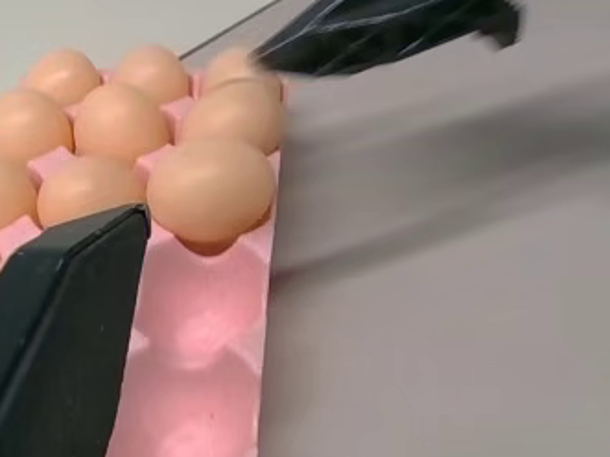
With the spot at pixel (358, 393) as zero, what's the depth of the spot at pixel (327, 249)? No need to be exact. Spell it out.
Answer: six centimetres
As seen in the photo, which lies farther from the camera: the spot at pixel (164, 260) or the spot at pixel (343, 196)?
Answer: the spot at pixel (343, 196)
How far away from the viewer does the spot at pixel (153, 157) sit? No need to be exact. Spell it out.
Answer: twenty-nine centimetres
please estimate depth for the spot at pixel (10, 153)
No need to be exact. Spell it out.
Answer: thirty centimetres
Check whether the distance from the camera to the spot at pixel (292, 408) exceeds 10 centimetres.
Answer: yes
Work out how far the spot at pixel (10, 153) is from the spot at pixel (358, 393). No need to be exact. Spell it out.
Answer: seventeen centimetres
